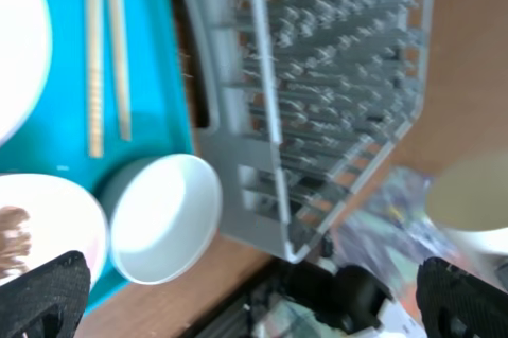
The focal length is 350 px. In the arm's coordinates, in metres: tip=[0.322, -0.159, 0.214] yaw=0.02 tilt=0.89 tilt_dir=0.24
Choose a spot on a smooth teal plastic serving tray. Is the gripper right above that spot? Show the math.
Smooth teal plastic serving tray: at (47, 148)
Going straight down, the gripper lands at: (10, 140)
Gap right in the picture ≈ 0.027 m
Gap up in the picture ≈ -0.015 m
Picture right, in the arm's axes = (cos(yaw), sin(yaw)) = (cos(0.02), sin(0.02)) = (1.000, 0.020)
Picture up, in the arm's axes = (-sin(yaw), cos(yaw)) = (-0.020, 1.000)
Move = gap right × picture right + gap up × picture up = 0.027 × (1.000, 0.020) + (-0.015) × (-0.020, 1.000) = (0.027, -0.014) m
Goal = tip + move = (0.322, -0.159) + (0.027, -0.014) = (0.349, -0.173) m
Distance to move = √(0.027² + (-0.014)²) = 0.030 m
Lined up (within 0.02 m)? 0.030 ≥ 0.02, so no
